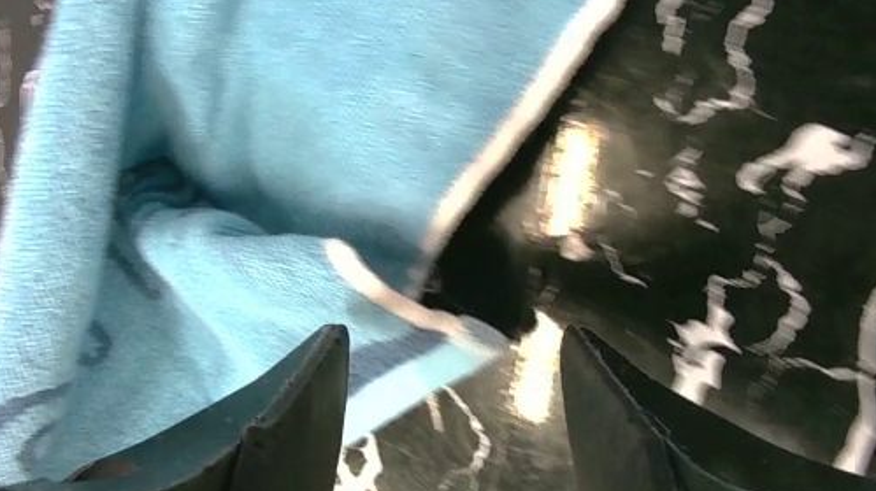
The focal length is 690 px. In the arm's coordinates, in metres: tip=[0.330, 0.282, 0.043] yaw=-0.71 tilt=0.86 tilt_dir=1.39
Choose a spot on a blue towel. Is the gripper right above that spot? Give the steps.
Blue towel: pixel (316, 28)
Spot straight below the gripper: (518, 313)
Error right in the image ≈ -0.049 m
Error up in the image ≈ 0.072 m
Image right, in the arm's axes = (cos(yaw), sin(yaw)) = (cos(-0.71), sin(-0.71)) = (0.758, -0.652)
Image up, in the arm's axes = (-sin(yaw), cos(yaw)) = (0.652, 0.758)
Move = error right × image right + error up × image up = -0.049 × (0.758, -0.652) + 0.072 × (0.652, 0.758) = (0.010, 0.087) m
New position = tip + move = (0.330, 0.282) + (0.010, 0.087) = (0.340, 0.369) m
Length of the move = √(0.010² + 0.087²) = 0.088 m
Lined up (within 0.02 m)? 0.088 ≥ 0.02, so no
